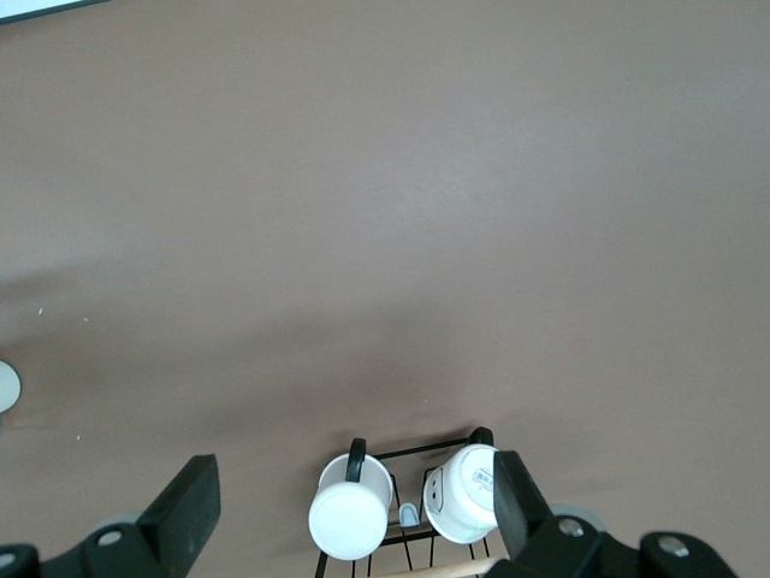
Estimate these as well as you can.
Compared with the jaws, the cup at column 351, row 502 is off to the left.
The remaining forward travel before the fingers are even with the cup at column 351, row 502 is 31.7 centimetres.
